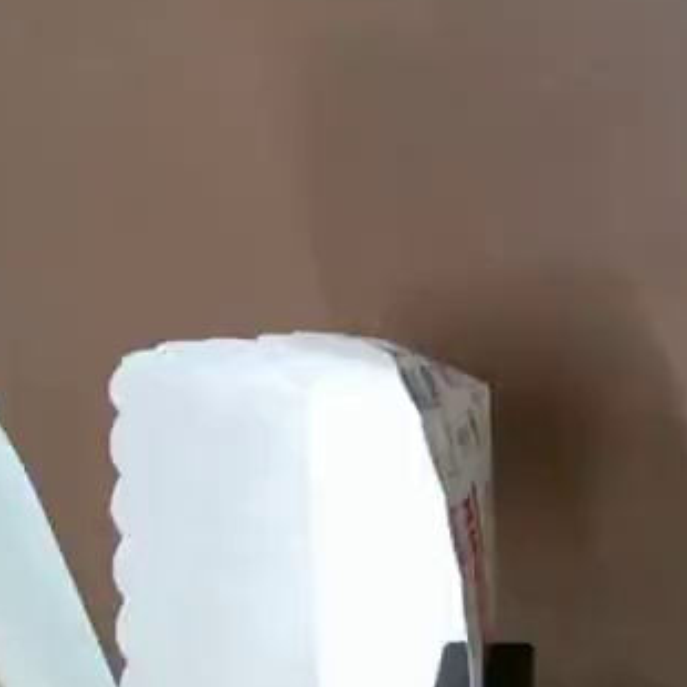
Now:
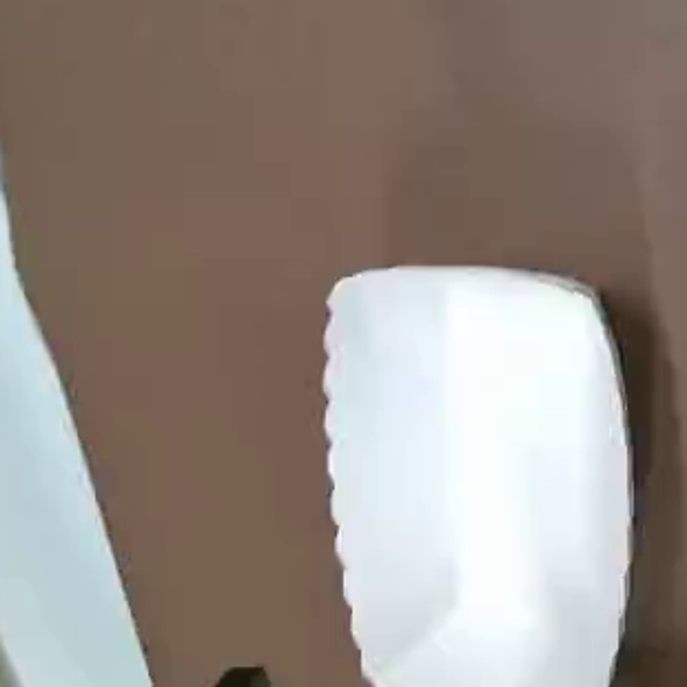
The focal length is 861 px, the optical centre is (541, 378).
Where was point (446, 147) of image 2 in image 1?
[323, 214]
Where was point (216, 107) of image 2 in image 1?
[112, 199]
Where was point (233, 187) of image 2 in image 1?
[141, 277]
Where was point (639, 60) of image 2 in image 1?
[493, 97]
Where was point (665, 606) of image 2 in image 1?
out of view
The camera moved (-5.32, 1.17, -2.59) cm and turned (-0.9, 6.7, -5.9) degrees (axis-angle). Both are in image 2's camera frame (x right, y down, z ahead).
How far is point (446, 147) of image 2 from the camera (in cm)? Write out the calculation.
Match in image 1: (323, 214)
Lens distortion: small
Without the rotation = (323, 214) rotated by (0.9, -6.7, 5.9) degrees = (231, 166)
Disparity in x = 231 − 446 = -215 px
Pixels from centre = 231 − 541 = -310 px
Depth = (focal length × move right − pixels from centre × move ahead) ÷ disparity = (861 × (-5.32) − (-310) × (-2.59)) ÷ (-215) = (-4580.52 − 802.9) ÷ (-215) = -5383.42 ÷ (-215) = 25.0 cm
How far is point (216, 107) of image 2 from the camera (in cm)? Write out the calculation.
Match in image 1: (112, 199)
Lens distortion: small
Without the rotation = (112, 199) rotated by (0.9, -6.7, 5.9) degrees = (0, 120)
Disparity in x = 0 − 216 = -216 px
Pixels from centre = 0 − 541 = -541 px
Depth = (focal length × move right − pixels from centre × move ahead) ÷ disparity = (861 × (-5.32) − (-541) × (-2.59)) ÷ (-216) = (-4580.52 − 1401.19) ÷ (-216) = -5981.71 ÷ (-216) = 27.7 cm
